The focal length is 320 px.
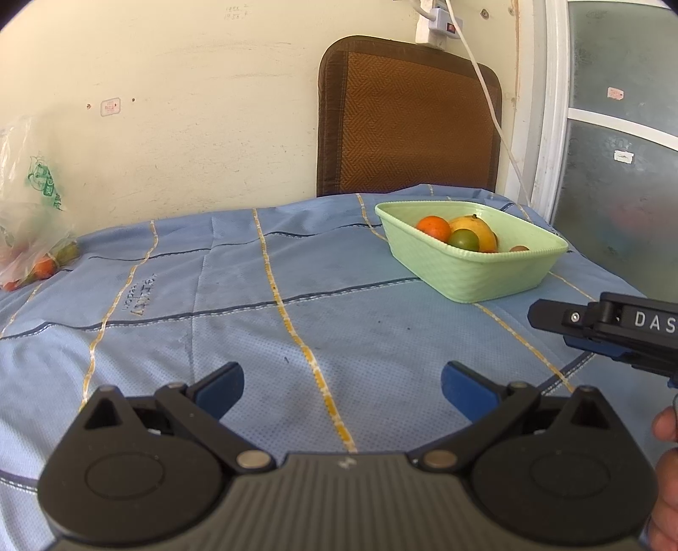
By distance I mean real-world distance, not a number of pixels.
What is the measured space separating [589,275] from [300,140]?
456 mm

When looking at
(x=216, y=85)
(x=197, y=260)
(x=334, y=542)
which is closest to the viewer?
(x=334, y=542)

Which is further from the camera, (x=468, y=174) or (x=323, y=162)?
(x=468, y=174)

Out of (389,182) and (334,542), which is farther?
(389,182)

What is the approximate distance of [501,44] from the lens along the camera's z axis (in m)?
0.441

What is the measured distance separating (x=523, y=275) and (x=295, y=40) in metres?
0.433

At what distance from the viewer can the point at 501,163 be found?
573 millimetres

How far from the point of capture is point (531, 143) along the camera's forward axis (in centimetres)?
52.8

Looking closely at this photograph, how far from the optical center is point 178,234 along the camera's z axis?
0.393 meters

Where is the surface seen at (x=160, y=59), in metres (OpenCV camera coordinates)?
(-0.261, -0.326, 0.293)

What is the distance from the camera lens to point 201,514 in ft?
0.132

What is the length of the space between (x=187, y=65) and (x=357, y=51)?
0.245m

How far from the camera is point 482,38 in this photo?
0.424 metres

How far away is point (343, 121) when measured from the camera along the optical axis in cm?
42.2

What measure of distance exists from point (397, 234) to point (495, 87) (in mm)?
448

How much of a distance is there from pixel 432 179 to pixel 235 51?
392mm

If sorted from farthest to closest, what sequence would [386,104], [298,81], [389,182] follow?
1. [389,182]
2. [386,104]
3. [298,81]

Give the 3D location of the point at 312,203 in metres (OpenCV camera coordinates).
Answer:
(-0.050, -0.130, 0.452)

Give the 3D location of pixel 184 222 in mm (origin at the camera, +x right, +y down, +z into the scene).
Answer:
(-230, -98, 400)

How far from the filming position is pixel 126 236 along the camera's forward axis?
37.7 cm

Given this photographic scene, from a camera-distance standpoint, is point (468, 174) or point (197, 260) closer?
point (197, 260)

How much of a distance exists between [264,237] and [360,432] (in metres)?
0.291

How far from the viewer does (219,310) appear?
0.776ft
